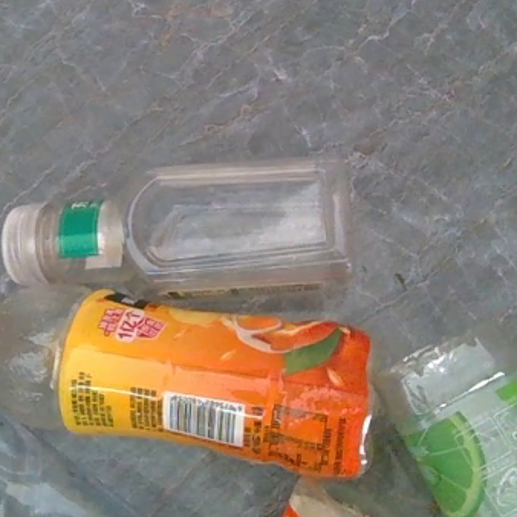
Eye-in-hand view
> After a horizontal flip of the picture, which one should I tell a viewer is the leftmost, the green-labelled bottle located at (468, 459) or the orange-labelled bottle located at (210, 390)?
The green-labelled bottle.
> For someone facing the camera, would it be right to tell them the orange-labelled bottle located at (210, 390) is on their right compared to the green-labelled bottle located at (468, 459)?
Yes.
